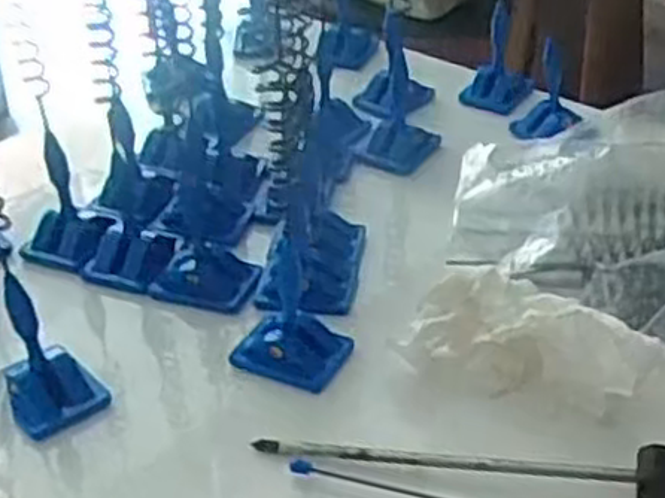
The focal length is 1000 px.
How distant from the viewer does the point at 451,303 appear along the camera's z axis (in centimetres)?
42.3

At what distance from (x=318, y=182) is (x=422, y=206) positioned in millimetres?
59

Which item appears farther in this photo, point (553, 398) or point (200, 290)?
point (200, 290)

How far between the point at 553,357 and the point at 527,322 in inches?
0.89

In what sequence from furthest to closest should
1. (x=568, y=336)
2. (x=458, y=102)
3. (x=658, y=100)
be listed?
(x=458, y=102) → (x=658, y=100) → (x=568, y=336)

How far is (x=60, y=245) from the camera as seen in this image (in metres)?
0.502

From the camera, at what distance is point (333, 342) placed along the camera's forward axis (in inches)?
17.01

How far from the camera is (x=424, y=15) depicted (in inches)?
59.47

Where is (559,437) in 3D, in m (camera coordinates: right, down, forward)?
(0.095, 0.078, 0.404)

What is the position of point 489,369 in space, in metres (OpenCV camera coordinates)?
(0.066, 0.050, 0.414)

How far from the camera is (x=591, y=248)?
1.574 ft

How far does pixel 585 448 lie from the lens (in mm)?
399

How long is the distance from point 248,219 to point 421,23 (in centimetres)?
106.0

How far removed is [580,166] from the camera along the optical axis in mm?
459

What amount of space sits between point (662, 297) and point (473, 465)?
11.8 cm

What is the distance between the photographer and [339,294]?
461mm

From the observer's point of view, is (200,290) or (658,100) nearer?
(200,290)

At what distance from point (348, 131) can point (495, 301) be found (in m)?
0.204

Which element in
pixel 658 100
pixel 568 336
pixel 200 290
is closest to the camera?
pixel 568 336

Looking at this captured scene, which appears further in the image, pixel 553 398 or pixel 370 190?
pixel 370 190

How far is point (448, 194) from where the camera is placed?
0.562 m

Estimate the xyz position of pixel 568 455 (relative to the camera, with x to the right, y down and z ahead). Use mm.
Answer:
(98, 86, 403)

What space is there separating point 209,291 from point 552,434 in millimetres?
170
